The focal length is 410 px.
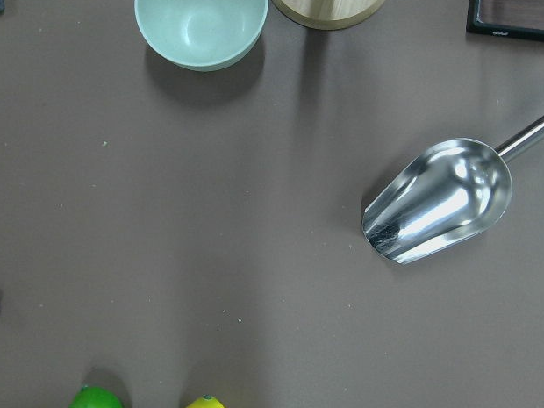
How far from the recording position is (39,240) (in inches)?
17.85

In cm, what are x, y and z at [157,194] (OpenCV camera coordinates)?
(-12.7, -1.1, 45.1)

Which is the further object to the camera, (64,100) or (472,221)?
(64,100)

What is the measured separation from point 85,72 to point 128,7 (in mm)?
90

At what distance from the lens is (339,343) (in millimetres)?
431

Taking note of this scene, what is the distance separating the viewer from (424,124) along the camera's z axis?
1.457 feet

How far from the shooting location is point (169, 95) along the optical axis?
1.505ft

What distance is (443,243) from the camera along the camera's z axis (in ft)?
1.346

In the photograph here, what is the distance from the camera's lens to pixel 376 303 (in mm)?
433

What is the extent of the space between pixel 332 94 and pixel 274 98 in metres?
0.065

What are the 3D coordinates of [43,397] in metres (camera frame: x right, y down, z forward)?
(-0.249, 0.210, 0.441)

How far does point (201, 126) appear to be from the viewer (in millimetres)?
455

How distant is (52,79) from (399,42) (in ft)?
1.302

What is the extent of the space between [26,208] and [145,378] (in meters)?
0.231

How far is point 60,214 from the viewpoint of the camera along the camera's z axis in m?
0.454

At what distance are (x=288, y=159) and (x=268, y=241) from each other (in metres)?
0.093

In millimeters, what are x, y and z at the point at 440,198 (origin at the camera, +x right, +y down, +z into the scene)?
(170, -5, 411)

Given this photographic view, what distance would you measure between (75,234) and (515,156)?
1.552 ft

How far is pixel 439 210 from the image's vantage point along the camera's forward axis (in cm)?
41.1

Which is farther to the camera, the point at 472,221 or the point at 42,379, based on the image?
the point at 42,379
